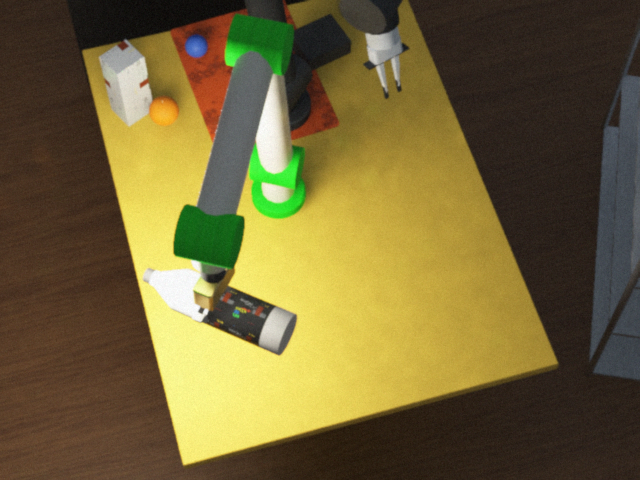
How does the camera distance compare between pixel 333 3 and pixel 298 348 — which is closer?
pixel 298 348

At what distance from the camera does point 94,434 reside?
330.6cm

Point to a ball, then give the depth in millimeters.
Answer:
[196, 46], 3102 millimeters

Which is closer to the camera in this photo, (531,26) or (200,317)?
(200,317)

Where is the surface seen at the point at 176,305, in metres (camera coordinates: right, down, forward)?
(-0.278, 0.127, 2.430)

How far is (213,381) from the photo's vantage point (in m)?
2.72

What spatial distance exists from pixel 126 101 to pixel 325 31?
1.759 feet

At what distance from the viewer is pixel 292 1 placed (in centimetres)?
379.1

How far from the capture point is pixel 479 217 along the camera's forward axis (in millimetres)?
2927

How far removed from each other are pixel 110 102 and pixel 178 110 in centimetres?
16.9

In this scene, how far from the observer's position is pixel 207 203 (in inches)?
87.29

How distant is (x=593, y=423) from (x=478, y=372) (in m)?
0.73

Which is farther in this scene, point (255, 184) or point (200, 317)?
point (255, 184)

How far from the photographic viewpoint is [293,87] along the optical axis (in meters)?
2.94

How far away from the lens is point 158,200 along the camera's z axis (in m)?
2.94

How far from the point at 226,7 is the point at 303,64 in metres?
0.85

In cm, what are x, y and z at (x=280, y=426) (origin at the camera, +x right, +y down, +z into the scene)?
(-8.4, 39.8, 267.0)

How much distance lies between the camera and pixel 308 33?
3126 mm
